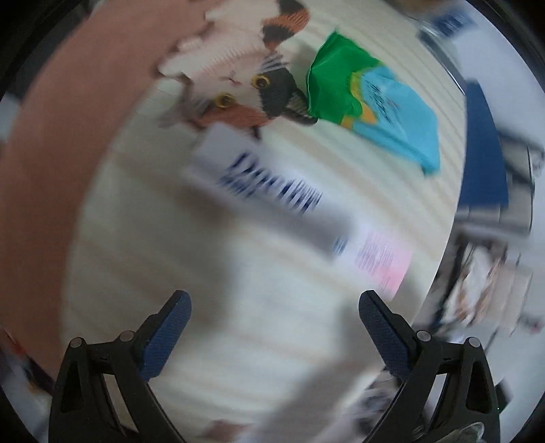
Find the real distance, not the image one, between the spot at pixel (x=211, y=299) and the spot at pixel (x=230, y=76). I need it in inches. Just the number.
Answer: 8.5
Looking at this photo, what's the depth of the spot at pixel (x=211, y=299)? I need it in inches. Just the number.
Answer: 7.0
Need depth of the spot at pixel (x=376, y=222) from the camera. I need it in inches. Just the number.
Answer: 8.4
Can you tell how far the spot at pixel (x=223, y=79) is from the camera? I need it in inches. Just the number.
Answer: 6.4
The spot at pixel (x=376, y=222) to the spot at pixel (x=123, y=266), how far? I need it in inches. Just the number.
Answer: 10.4
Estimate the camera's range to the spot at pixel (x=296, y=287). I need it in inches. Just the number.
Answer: 7.7
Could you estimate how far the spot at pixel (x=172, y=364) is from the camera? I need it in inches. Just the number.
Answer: 6.7
